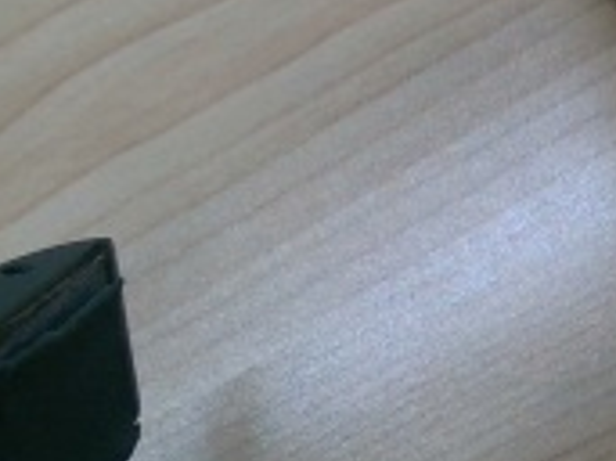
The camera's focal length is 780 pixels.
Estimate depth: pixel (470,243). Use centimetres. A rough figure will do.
Depth: 12 centimetres.
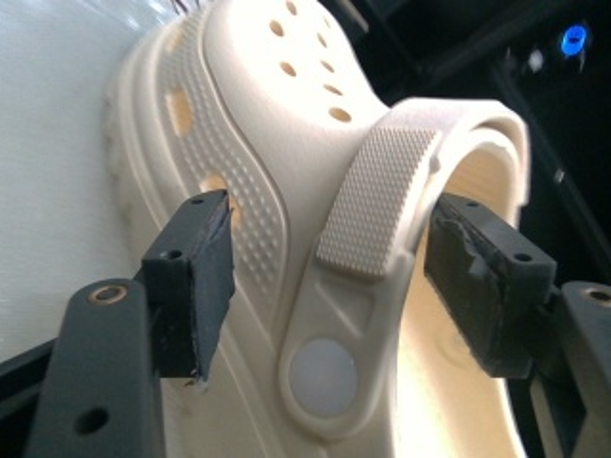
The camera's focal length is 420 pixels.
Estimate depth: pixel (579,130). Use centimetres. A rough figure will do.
Depth: 107 centimetres.
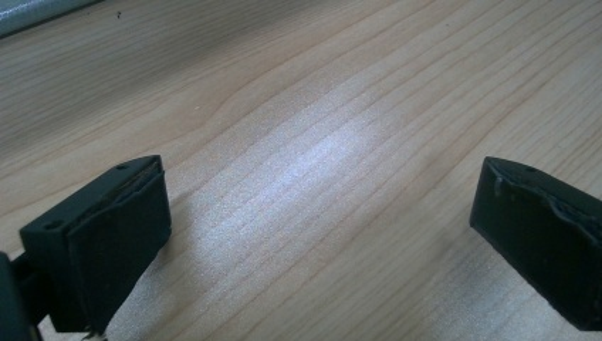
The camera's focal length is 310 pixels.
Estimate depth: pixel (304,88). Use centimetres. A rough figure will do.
Depth: 13 centimetres.
